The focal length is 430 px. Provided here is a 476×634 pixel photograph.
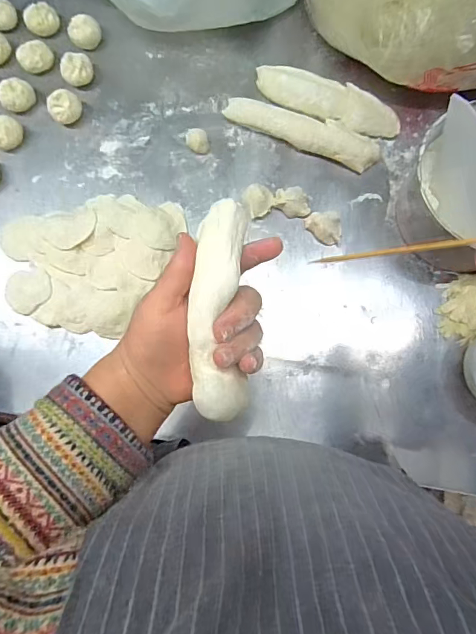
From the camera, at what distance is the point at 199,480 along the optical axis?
0.283 metres

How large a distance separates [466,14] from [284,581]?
543mm

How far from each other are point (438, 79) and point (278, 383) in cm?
41.4

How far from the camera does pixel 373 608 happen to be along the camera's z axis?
18.4 centimetres

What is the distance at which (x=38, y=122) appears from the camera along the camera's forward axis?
58.2 cm

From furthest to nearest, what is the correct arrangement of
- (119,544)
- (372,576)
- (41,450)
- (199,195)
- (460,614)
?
(199,195) → (41,450) → (119,544) → (372,576) → (460,614)

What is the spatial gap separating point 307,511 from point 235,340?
110mm

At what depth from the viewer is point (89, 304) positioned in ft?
1.752

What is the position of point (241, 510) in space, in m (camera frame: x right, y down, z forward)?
(0.003, 0.106, 0.252)

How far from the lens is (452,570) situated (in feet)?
0.693

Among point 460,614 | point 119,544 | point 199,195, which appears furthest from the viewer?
point 199,195

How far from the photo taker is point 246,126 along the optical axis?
55.8 centimetres

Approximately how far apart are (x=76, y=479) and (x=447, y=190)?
444 mm

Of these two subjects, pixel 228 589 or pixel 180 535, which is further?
pixel 180 535

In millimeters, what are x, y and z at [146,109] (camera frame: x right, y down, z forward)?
(-123, -282, 576)

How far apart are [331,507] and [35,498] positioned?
0.565 ft

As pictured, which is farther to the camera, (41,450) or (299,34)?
(299,34)

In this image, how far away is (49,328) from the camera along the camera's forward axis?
0.540m

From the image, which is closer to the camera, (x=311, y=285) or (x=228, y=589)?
(x=228, y=589)

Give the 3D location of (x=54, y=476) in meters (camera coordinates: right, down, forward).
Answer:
(-0.109, 0.094, 0.277)

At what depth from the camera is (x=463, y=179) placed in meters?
0.426

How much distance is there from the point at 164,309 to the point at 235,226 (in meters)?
0.075

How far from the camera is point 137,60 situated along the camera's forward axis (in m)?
0.585
